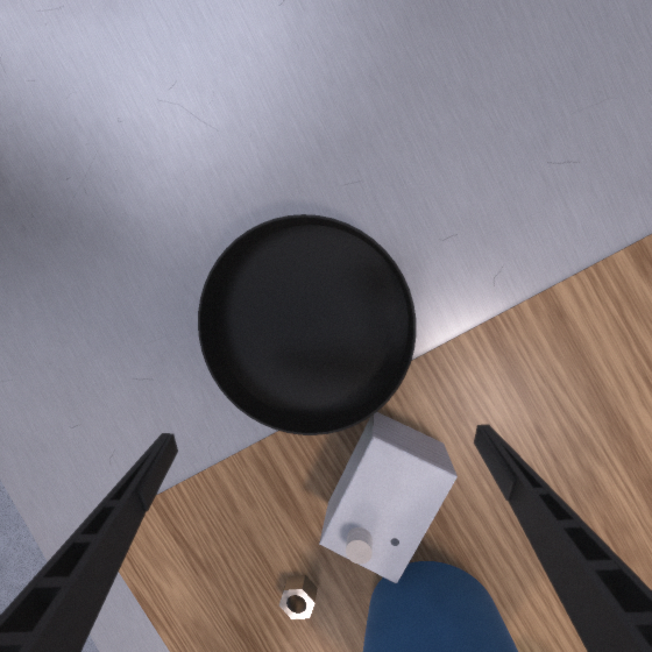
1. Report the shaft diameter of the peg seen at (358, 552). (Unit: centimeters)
1.2
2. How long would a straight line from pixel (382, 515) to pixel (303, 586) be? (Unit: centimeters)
8.5
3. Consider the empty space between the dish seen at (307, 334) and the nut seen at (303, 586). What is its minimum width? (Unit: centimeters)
10.0
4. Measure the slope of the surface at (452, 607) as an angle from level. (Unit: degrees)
85
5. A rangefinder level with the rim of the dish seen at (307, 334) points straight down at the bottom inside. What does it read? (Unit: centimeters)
1.7
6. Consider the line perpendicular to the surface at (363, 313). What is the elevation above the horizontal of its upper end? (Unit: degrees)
90
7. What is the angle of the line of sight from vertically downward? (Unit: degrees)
11
